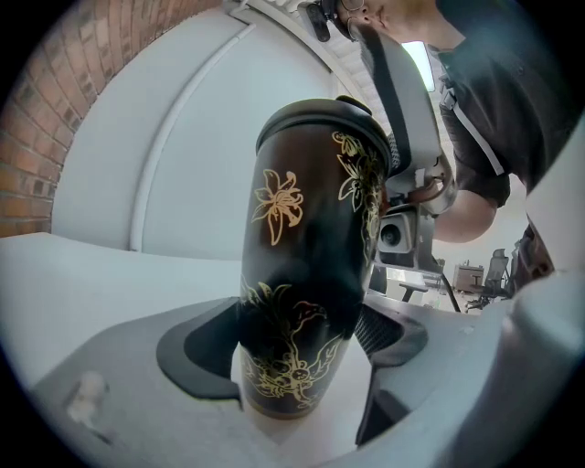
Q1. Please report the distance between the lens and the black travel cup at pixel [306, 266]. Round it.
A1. The picture puts the black travel cup at pixel [306, 266] at a depth of 0.07 metres.

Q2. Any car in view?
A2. Nope

